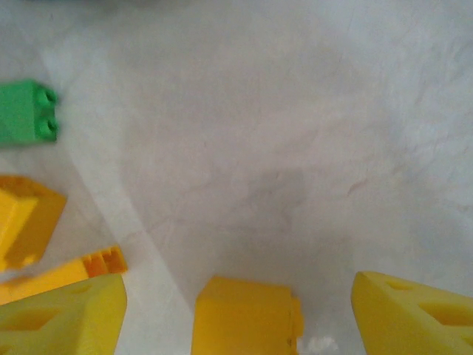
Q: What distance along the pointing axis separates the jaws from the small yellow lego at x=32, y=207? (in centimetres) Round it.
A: approx. 5 cm
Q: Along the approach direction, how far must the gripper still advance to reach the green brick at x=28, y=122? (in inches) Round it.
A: approx. 3 in
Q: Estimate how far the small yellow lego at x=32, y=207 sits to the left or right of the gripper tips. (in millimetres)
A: 95 mm to the left
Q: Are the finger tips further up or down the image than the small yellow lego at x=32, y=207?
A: down
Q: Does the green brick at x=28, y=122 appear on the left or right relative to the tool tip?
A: left
